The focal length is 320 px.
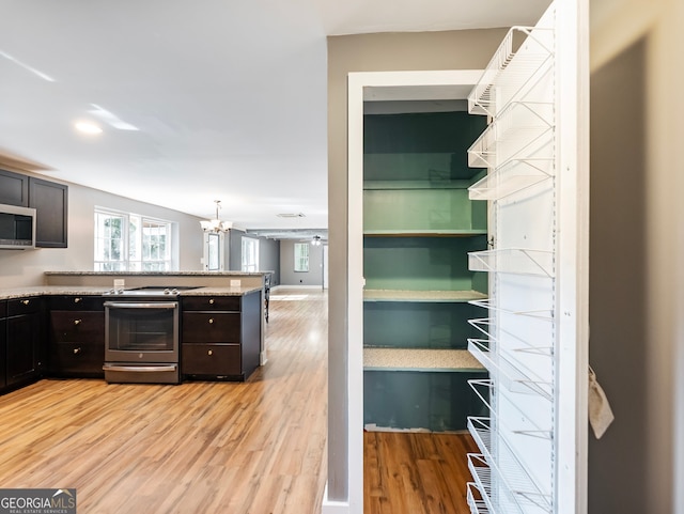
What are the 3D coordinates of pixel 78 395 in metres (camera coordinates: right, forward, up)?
(-2.46, 3.04, -1.30)

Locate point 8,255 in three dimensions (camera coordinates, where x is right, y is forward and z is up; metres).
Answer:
(-3.78, 3.67, 0.01)

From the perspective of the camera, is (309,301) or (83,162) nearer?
(83,162)

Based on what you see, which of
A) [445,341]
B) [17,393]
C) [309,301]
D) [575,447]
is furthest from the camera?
[309,301]

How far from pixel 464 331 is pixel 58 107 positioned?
3.23 meters

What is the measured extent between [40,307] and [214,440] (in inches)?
103

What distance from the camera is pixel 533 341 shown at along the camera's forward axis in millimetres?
1091

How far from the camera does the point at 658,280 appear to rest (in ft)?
3.20

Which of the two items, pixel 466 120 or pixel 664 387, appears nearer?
pixel 664 387

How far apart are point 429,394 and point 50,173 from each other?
4.98 m

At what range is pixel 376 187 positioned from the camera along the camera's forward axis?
2197 millimetres

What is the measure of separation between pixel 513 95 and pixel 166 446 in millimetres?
2828

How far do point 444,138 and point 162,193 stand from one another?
485 centimetres

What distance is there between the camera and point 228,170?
404cm

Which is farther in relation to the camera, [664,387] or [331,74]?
[331,74]

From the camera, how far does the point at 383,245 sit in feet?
7.32

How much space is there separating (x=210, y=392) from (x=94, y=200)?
3795 millimetres

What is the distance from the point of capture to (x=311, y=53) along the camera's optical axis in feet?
5.59

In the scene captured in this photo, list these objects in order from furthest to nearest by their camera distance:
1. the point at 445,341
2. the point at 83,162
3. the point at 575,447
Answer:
the point at 83,162, the point at 445,341, the point at 575,447

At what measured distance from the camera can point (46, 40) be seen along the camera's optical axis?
5.17 feet

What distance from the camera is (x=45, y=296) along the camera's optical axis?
3.42 metres

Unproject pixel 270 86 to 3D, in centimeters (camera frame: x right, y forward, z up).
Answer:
(-44, 203, 107)

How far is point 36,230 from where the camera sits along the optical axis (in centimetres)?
366
